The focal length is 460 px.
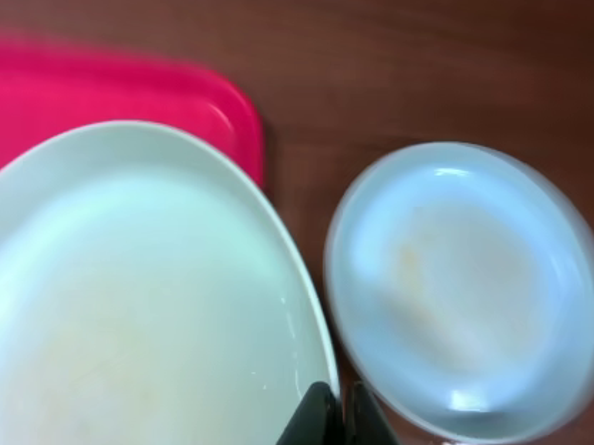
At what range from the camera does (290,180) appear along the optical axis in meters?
0.305

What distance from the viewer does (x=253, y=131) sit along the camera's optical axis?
30.4 centimetres

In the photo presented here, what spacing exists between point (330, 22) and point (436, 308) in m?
0.237

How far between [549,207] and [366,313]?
155 mm

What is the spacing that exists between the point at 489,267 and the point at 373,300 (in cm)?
8.5

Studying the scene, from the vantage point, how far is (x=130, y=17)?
33.8 cm

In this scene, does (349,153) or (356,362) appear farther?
(349,153)

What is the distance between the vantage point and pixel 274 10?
14.31 inches

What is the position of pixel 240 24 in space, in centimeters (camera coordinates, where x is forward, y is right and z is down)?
(35.2, -4.1, -14.7)

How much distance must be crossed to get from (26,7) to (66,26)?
0.028 metres

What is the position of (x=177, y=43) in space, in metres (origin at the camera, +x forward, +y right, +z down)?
(0.336, -0.082, -0.126)

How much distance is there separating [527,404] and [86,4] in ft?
1.288

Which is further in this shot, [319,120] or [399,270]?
[319,120]

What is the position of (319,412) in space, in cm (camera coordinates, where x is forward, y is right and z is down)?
(7.6, 0.4, 3.2)

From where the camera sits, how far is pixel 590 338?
28.7 cm

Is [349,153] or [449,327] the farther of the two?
[349,153]

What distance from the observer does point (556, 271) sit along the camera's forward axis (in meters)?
0.302

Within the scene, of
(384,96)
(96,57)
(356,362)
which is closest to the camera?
(356,362)

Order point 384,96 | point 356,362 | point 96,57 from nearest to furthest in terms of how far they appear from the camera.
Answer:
point 356,362
point 96,57
point 384,96

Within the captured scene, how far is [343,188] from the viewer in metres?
0.307

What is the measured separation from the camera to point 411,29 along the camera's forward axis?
380 mm

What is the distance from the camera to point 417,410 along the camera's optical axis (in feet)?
0.834

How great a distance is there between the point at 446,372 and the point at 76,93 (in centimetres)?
28.6
